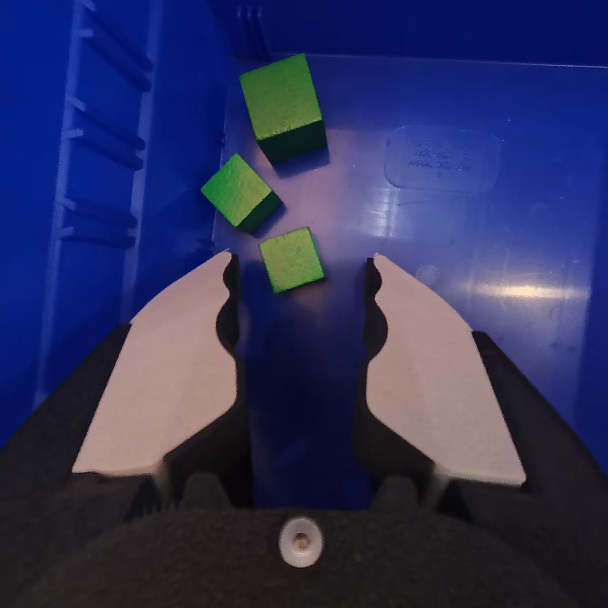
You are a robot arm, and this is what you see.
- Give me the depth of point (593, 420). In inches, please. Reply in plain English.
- That's 5.7 in.
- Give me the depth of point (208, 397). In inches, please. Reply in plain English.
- That's 2.9 in.
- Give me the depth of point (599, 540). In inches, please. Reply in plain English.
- That's 2.2 in.
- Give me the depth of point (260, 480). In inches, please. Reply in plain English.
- That's 6.5 in.
